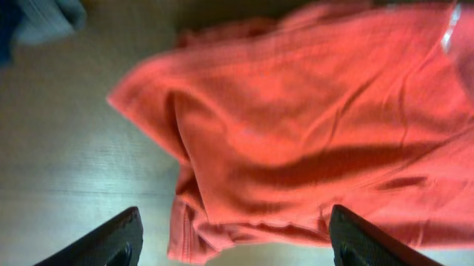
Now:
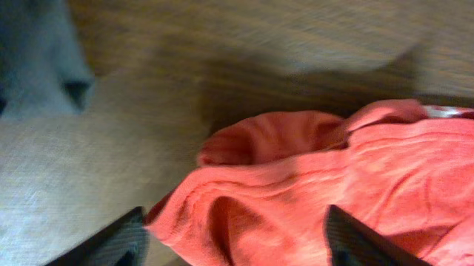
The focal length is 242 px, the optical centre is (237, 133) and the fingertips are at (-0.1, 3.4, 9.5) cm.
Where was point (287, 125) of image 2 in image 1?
[225, 32]
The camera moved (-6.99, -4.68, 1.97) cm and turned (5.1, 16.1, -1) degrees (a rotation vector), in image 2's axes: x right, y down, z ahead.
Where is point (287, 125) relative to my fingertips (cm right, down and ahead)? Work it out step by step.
Match in image 1: (225, 32)
Lens distortion: small
Corrected for the turn = (225, 32) rotated by (-5.1, -16.1, 1) degrees = (157, 51)
Parallax in x = 157 − 287 = -130 px
Pixels from centre = 157 − 237 = -80 px
Depth = (focal length × move right − pixels from centre × move ahead) / parallax = (242 × (-6.99) − (-80) × 1.97) / (-130) = (-1691.58 − (-157.6)) / (-130) = -1533.98 / (-130) = 11.8 cm
Right of the camera = (x − centre x) × depth / focal length = (287 − 237) × 11.8 / 242 = 2.4 cm
Down from the camera = (y − centre y) × depth / focal length = (125 − 133) × 11.8 / 242 = -0.4 cm
From the fingertips = (right, down, depth) − fingertips = (2.4, -0.4, 11.8) − (-0.1, 3.4, 9.5) = (2.5, -3.8, 2.3) cm
Would the fingertips close on that exact spot? no
